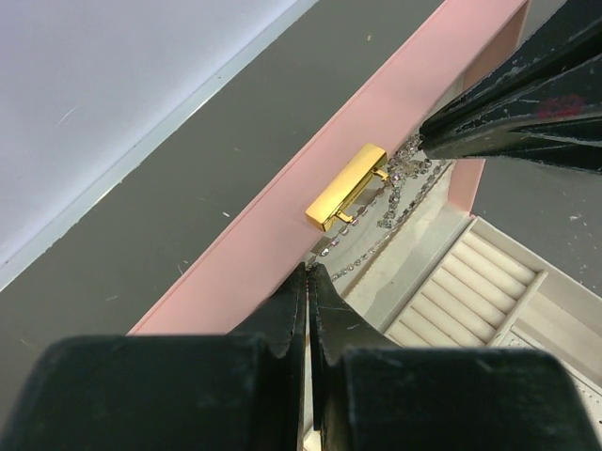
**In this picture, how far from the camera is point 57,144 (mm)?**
Point 57,144 lies at roughly 357 mm from the camera.

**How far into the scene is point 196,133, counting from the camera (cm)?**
The camera sees point 196,133 at a depth of 41.7 cm.

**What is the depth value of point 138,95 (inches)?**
Measured from the camera, point 138,95 is 15.6 in away.

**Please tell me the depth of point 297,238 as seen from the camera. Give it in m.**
In this image, the depth of point 297,238 is roughly 0.114 m.

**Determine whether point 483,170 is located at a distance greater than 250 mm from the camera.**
Yes.

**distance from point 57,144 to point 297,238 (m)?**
Measured in 3D, the distance from point 57,144 to point 297,238 is 0.352 m.

